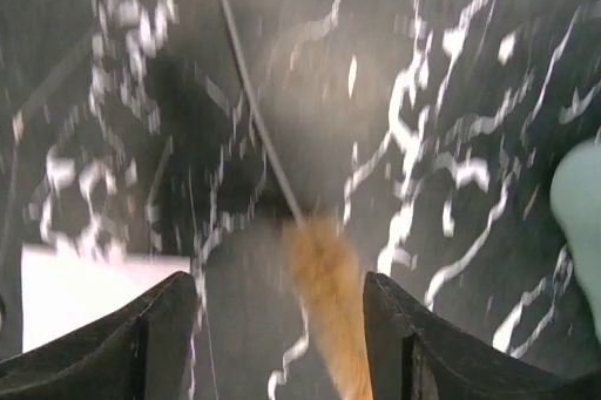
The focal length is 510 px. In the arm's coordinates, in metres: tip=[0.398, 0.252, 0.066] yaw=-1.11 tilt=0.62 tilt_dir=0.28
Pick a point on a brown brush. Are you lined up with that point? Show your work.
Brown brush: at (324, 265)
Spot straight below the gripper: (264, 236)
Gap right in the image ≈ 0.020 m
Gap up in the image ≈ -0.007 m
Image right, in the arm's axes = (cos(yaw), sin(yaw)) = (cos(-1.11), sin(-1.11)) = (0.445, -0.896)
Image up, in the arm's axes = (-sin(yaw), cos(yaw)) = (0.896, 0.445)
Move = gap right × image right + gap up × image up = 0.020 × (0.445, -0.896) + (-0.007) × (0.896, 0.445) = (0.003, -0.021) m
New position = tip + move = (0.398, 0.252) + (0.003, -0.021) = (0.401, 0.231) m
Distance to move = √(0.003² + (-0.021)²) = 0.021 m
Lined up (within 0.02 m)? 0.021 ≥ 0.02, so no
